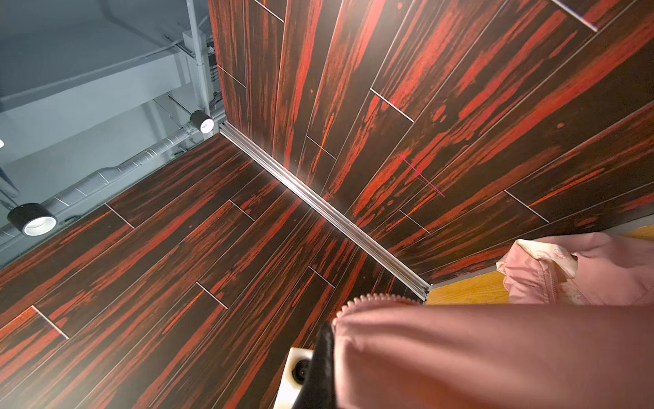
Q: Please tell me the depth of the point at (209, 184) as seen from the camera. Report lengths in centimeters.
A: around 76.6cm
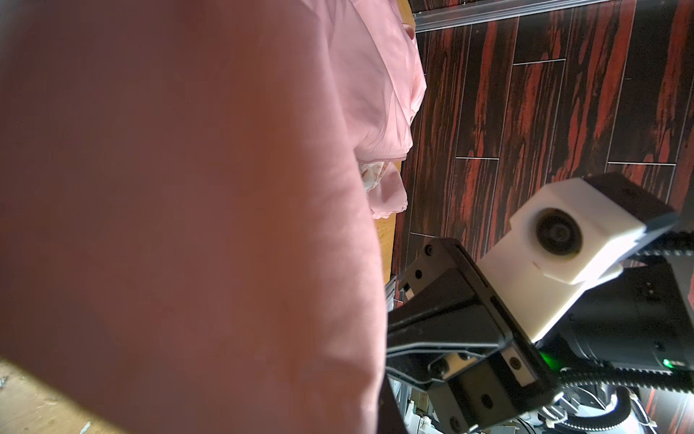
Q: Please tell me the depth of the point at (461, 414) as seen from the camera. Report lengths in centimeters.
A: around 13.7cm
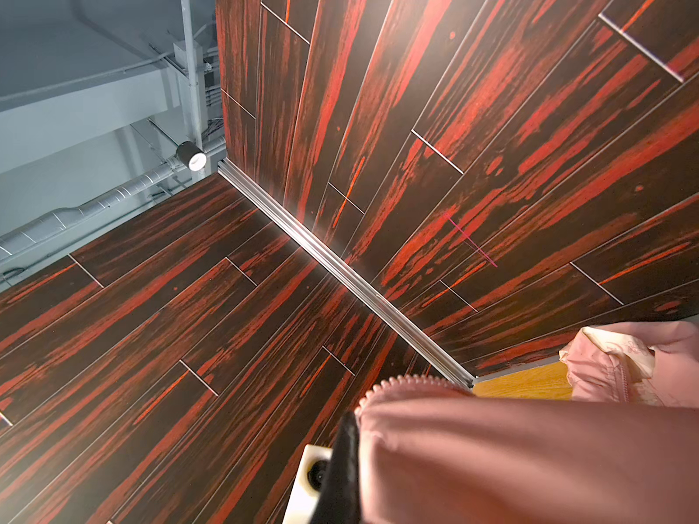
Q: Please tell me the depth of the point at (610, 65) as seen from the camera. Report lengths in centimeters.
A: around 32.1cm
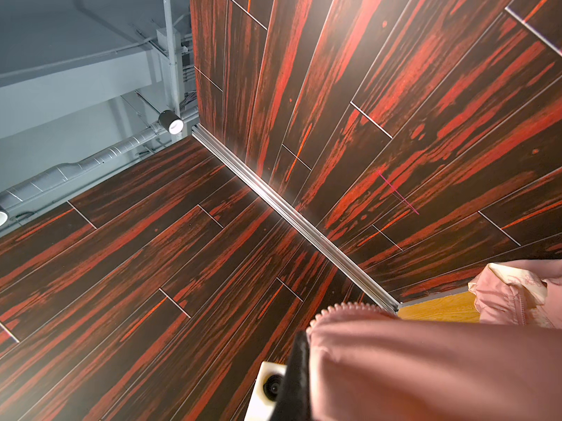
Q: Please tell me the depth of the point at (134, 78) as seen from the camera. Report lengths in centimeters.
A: around 224.1cm
